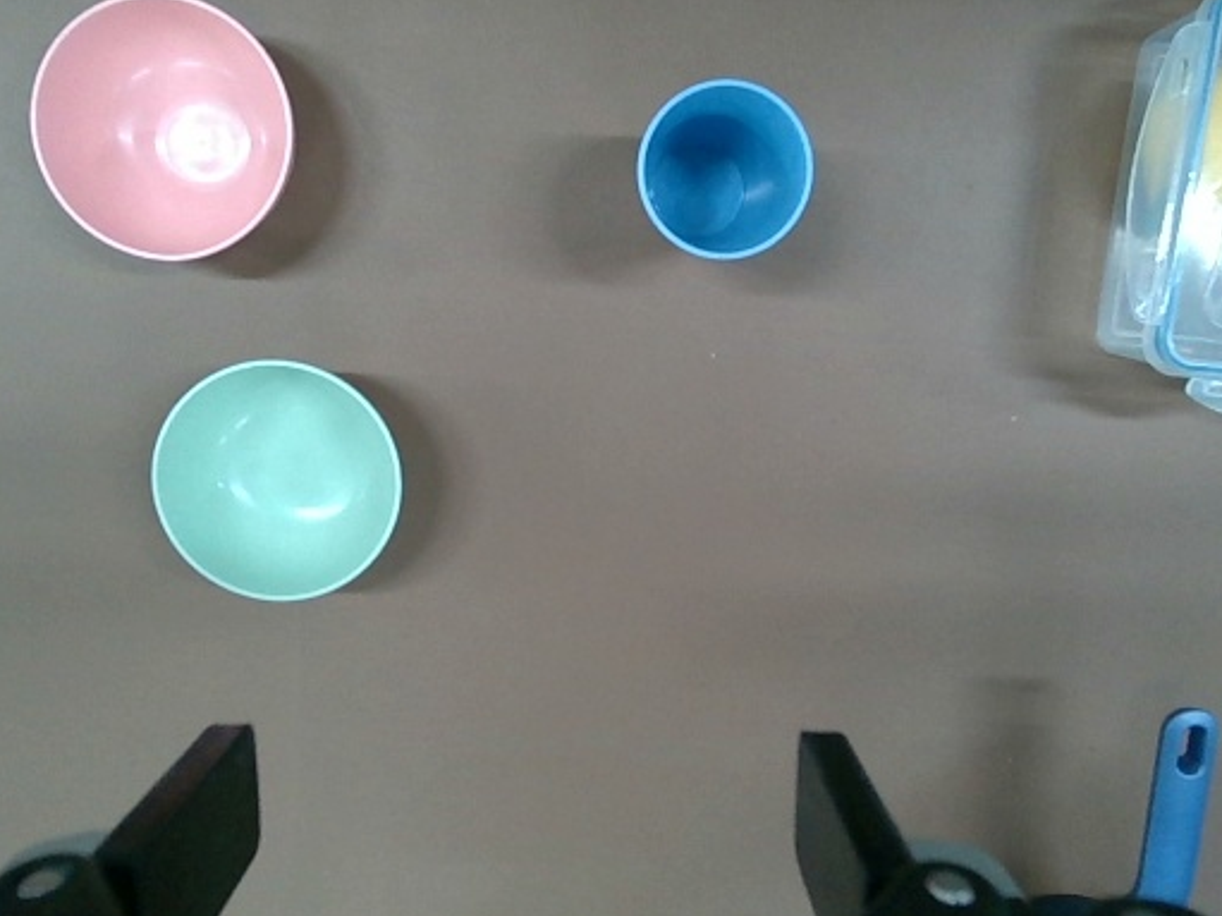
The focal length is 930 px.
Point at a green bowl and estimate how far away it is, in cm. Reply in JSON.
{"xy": [273, 472], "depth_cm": 55.9}
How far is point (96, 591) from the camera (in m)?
0.57
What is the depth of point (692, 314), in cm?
55.4
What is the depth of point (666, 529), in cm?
57.3
